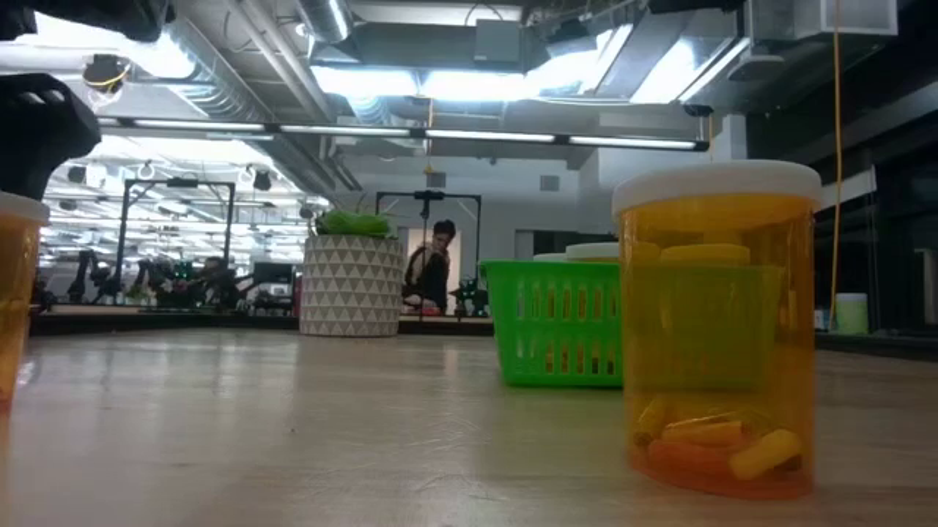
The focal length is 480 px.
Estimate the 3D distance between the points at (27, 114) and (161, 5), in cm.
7.7
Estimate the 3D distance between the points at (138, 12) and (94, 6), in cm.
1.5
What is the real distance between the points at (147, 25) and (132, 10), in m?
0.008
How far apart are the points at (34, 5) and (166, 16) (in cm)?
4.2
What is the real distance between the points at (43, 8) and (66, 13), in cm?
0.7
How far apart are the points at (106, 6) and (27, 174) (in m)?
0.075
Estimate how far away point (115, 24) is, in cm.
18.8
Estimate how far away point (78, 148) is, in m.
0.217
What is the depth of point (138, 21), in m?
0.186
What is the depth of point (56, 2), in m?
0.178
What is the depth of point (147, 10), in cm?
17.8
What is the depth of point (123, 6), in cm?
17.8
